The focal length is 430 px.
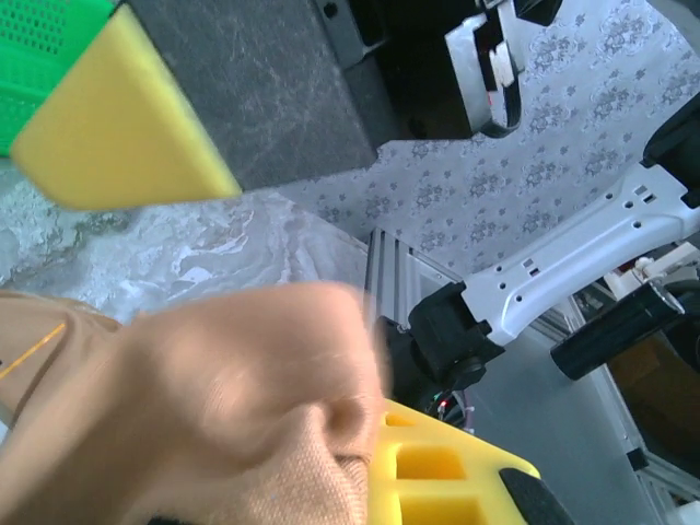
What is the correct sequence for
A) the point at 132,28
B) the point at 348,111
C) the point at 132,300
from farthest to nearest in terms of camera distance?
the point at 132,300 > the point at 348,111 > the point at 132,28

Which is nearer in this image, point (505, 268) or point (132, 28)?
point (132, 28)

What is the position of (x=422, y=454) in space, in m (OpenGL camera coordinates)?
(0.011, -0.032, -0.071)

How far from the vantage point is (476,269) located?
0.776m

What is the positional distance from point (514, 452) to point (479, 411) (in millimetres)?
64

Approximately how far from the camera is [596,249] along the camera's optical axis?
35.7cm

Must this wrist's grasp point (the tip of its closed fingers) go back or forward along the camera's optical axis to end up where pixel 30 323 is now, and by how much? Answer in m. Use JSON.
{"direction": "forward", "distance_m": 0.171}

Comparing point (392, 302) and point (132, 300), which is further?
point (392, 302)

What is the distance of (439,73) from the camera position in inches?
3.81

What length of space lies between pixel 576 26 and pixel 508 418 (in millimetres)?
522

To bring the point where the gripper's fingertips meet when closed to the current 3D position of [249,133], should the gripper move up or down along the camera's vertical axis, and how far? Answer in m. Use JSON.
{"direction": "up", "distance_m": 0.059}

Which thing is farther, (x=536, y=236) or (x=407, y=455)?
(x=536, y=236)

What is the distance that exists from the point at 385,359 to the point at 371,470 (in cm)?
43.7

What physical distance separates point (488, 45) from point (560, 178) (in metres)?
0.644

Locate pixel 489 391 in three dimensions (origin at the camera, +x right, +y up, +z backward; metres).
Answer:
(0.188, -0.180, -0.601)

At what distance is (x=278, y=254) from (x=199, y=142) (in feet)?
1.551

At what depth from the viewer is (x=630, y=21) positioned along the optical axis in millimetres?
536

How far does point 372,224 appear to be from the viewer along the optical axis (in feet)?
2.420

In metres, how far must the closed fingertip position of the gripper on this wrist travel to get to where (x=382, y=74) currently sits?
0.082

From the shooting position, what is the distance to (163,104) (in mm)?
71

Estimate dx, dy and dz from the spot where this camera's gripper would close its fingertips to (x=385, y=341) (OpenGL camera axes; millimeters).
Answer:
(36, -61, -435)

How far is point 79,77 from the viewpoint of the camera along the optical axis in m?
0.069

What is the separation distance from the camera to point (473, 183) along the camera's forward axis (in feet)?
2.231

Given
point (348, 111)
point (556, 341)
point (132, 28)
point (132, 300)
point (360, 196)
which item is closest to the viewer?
point (132, 28)

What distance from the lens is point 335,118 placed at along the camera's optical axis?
8.9 centimetres

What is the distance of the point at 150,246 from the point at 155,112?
0.405 m

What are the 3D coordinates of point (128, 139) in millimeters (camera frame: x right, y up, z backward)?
(-40, 22, -75)
